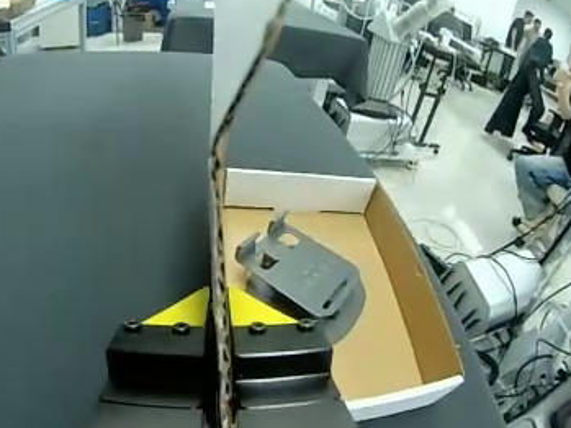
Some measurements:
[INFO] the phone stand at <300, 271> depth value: 26 cm
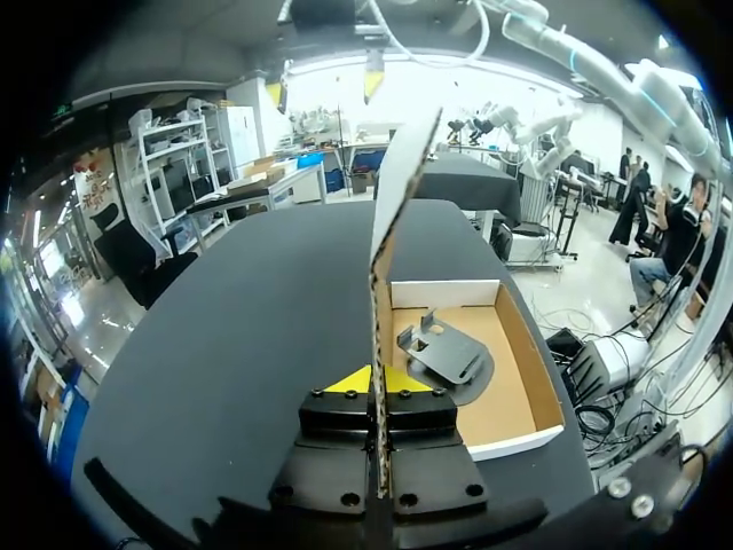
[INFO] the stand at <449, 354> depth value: 23 cm
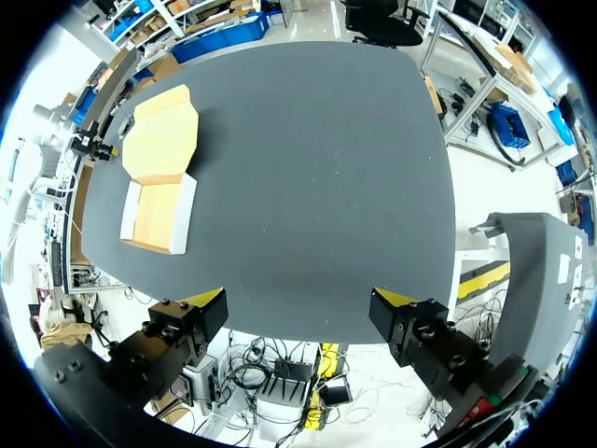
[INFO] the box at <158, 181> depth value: 34 cm
